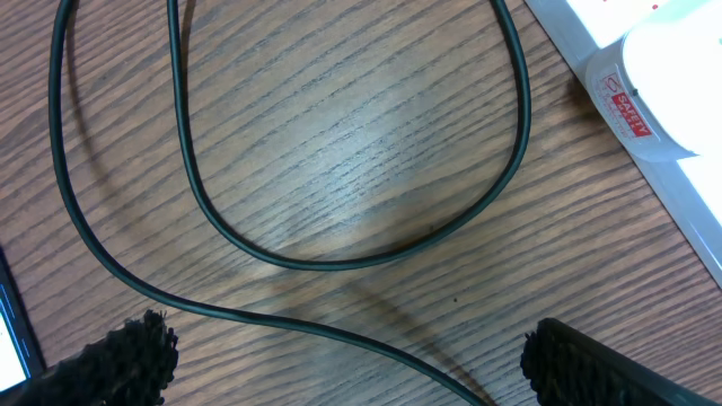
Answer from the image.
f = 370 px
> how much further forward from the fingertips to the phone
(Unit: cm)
5.8 cm.
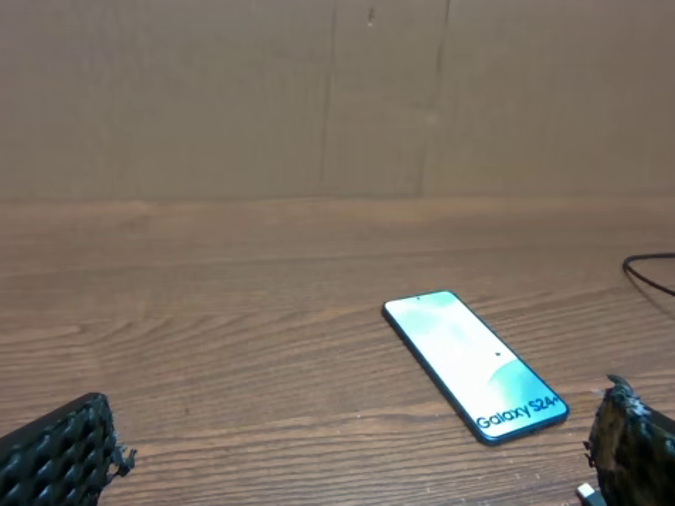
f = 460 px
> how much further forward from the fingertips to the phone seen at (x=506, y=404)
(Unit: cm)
17.3 cm.
